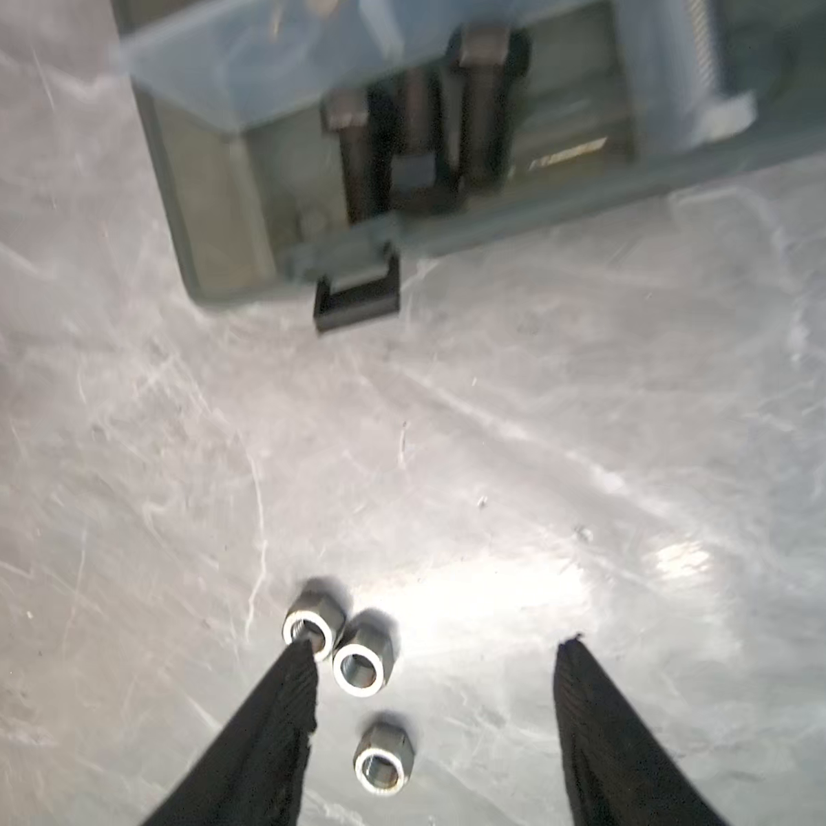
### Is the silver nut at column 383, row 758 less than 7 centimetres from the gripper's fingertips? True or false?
False.

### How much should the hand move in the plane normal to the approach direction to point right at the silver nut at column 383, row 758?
Left: 2.6 centimetres, down: 14.2 centimetres.

